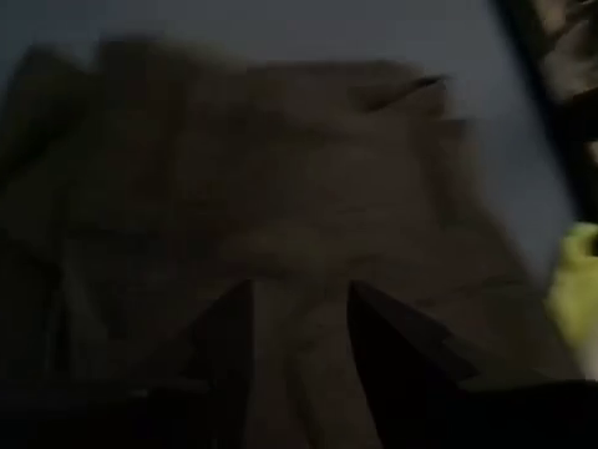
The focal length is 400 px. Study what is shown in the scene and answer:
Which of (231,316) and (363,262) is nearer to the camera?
(231,316)

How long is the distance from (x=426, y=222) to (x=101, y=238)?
0.198 m

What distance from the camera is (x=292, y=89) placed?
0.222 m

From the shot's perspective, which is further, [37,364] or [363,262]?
[363,262]

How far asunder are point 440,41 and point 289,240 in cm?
23.4

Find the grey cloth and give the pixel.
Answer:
[241, 213]

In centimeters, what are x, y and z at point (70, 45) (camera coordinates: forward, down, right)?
(15.1, -7.0, -9.0)

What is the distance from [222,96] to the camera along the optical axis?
7.60 inches

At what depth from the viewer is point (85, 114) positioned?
0.152 m

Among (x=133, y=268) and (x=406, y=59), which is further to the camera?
(x=406, y=59)

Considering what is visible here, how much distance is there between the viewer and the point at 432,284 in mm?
254

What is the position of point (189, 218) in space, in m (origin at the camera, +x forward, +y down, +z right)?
(0.174, -0.002, -0.048)

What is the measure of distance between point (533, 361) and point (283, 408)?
0.180 metres

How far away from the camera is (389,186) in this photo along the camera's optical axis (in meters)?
0.257

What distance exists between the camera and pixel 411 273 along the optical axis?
24.9cm

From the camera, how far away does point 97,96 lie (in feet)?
0.513

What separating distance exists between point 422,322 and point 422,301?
0.175 metres

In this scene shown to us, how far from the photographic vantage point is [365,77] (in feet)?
0.864
